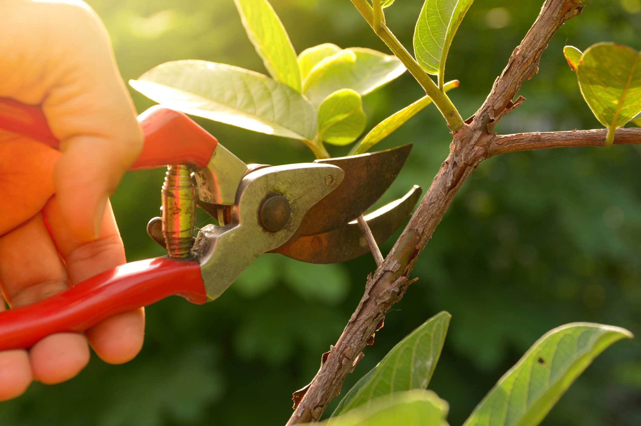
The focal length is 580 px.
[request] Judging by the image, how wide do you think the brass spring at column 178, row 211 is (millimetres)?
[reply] Best guess: 10 mm.
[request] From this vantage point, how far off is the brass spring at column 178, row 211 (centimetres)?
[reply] It's roughly 17.9 cm from the lens.
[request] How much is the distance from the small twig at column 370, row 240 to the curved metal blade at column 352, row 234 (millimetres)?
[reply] They're about 15 mm apart.
